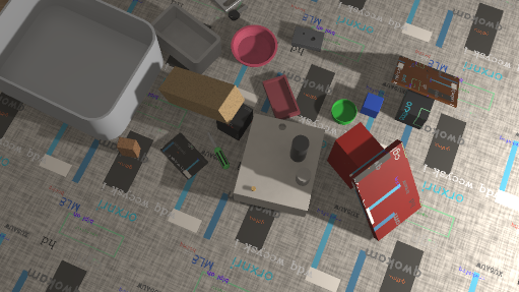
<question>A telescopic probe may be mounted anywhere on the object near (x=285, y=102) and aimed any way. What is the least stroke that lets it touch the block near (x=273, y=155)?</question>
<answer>1.4 cm.</answer>
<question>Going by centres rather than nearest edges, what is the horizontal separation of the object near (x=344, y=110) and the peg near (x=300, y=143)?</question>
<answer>14.2 cm.</answer>
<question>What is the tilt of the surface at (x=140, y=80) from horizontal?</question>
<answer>90°.</answer>
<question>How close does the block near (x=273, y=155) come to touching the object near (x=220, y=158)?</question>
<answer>2.4 cm.</answer>
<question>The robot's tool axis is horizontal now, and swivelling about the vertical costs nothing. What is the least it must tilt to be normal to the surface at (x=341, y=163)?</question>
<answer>0°.</answer>
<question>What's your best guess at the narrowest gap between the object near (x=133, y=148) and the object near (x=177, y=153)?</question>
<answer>3.9 cm.</answer>
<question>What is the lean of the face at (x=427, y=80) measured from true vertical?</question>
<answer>54°.</answer>
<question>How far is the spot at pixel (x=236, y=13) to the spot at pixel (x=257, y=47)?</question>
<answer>9.2 cm.</answer>
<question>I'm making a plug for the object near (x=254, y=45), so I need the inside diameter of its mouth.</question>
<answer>8.7 cm.</answer>
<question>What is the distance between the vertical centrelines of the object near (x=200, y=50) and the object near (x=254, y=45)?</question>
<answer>14.0 cm.</answer>
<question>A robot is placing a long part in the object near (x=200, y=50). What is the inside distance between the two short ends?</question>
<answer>11.9 cm.</answer>
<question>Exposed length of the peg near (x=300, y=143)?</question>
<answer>6.2 cm.</answer>
